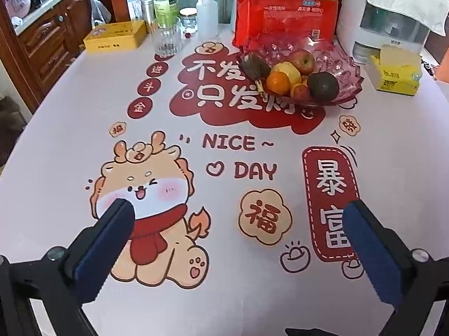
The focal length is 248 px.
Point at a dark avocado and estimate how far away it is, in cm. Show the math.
Pixel: (322, 86)
Endpoints: (318, 71), (328, 103)
Size in pixels = sqrt((328 - 318)^2 + (103 - 71)^2) = 34 px
Real size ≈ 5.9 cm
Depth = focal length * real size / size in pixels = 248 * 5.9 / 34 = 43.0 cm
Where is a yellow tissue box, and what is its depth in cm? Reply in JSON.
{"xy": [396, 74], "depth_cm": 52.1}
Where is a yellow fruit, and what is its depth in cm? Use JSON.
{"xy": [287, 71], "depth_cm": 46.7}
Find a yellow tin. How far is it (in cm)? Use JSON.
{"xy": [115, 36], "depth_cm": 61.2}
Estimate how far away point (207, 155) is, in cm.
42.1
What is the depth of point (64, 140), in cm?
42.9
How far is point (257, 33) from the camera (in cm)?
59.4
